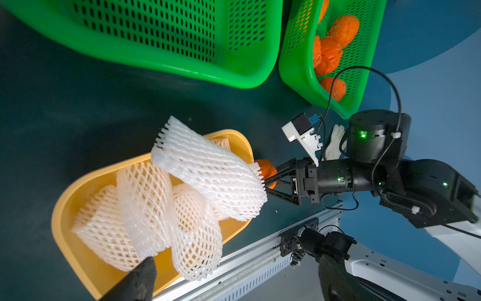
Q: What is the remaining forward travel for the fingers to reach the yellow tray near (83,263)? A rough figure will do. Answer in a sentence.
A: Along the gripper's pointing direction, the yellow tray near (83,263) lies ahead of the fingertips by 0.05 metres.
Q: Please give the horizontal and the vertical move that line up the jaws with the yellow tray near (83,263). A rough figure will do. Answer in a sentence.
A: Centering the claw on the yellow tray near (83,263) means moving it 0.16 metres to the left and 0.07 metres down.
